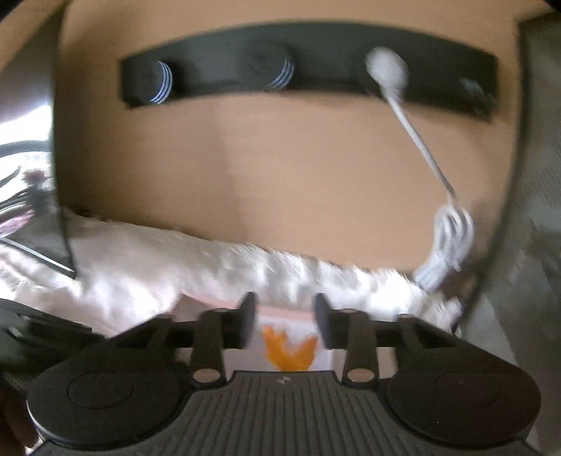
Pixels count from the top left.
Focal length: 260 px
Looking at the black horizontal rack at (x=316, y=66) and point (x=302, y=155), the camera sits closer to the black horizontal rack at (x=316, y=66).
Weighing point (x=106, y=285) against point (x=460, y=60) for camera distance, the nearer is point (x=460, y=60).
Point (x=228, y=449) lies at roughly 1.4 inches from the camera.
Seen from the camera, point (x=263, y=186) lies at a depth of 13.2 inches.
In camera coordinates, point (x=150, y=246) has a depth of 14.4 inches.
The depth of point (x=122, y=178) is 14.8 inches.
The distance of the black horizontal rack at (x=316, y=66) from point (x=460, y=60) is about 6.5 inches.
